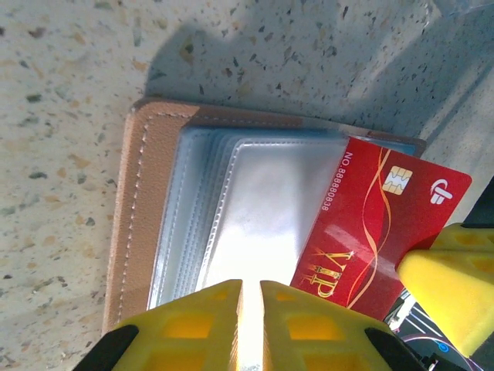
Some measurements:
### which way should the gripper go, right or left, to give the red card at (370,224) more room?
left

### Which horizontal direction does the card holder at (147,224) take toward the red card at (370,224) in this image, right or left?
right

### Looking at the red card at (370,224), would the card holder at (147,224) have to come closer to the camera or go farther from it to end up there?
farther

